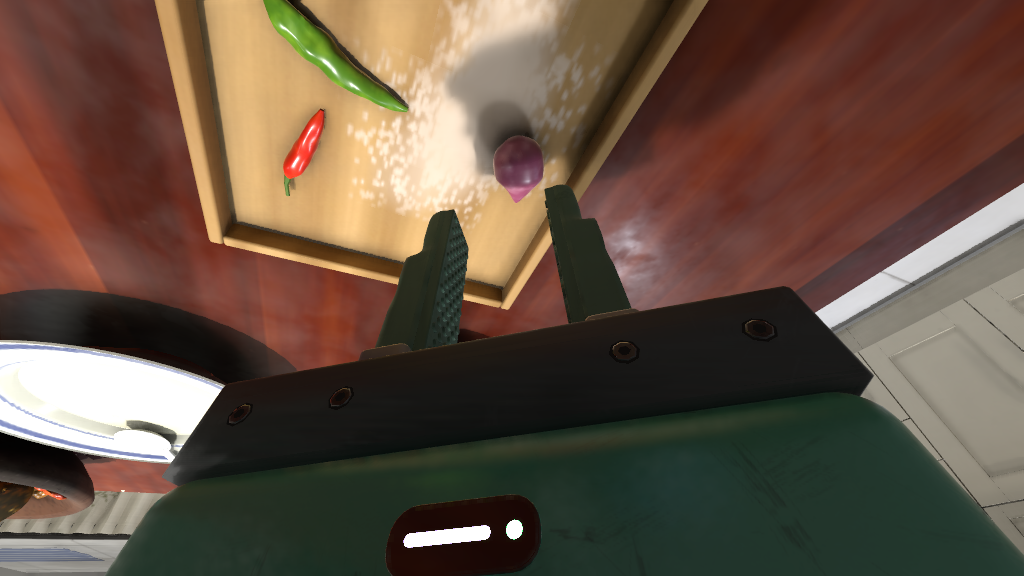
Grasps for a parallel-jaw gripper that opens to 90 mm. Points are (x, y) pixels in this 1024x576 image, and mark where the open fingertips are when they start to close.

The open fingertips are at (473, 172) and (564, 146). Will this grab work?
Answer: Yes

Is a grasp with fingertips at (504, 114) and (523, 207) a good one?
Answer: Yes

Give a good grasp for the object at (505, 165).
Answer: [[482, 182], [563, 140]]

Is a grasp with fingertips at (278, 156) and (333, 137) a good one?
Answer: No

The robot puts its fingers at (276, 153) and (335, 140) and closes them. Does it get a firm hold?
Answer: No

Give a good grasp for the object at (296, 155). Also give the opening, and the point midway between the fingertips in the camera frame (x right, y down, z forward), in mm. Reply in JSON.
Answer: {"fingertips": [[266, 130], [333, 173]], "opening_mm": 32, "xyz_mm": [-103, -66, 179]}

